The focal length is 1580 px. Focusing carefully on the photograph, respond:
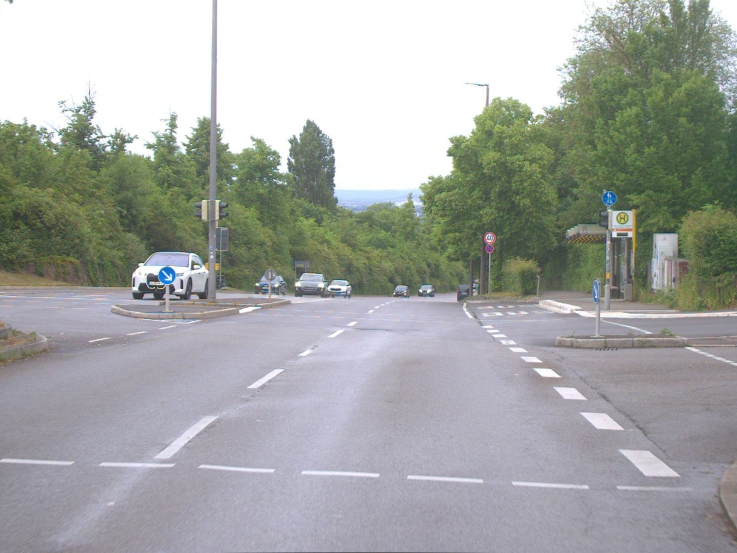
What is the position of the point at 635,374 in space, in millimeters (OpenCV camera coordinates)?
(3673, 1346, 21781)

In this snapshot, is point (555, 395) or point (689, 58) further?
point (689, 58)

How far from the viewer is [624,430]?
15.0 metres

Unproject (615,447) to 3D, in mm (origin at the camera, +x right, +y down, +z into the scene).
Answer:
(2133, 1463, 13663)

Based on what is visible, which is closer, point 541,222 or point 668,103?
point 668,103

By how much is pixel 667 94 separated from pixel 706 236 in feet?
41.2

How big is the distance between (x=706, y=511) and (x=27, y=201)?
66591 mm

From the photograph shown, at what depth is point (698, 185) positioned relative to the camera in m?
55.9

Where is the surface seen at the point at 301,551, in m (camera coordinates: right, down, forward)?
(-0.36, 1.44, 8.35)

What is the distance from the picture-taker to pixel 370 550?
842 cm

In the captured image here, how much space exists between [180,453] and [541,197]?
6708 centimetres

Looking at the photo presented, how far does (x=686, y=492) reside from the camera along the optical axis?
36.4 ft

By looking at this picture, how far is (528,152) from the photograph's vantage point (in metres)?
80.0

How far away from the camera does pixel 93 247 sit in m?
76.6

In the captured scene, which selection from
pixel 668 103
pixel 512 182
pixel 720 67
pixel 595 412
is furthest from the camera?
pixel 512 182

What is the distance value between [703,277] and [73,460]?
35.6 m

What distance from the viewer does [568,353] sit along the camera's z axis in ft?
88.3

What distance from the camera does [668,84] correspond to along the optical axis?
55.8 meters

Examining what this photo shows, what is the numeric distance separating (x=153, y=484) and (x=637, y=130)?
4585 centimetres

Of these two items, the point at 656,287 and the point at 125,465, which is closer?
the point at 125,465

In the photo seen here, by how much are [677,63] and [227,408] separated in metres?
44.2

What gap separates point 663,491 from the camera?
11148mm

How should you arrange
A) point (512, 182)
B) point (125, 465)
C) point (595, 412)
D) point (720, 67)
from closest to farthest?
point (125, 465) → point (595, 412) → point (720, 67) → point (512, 182)
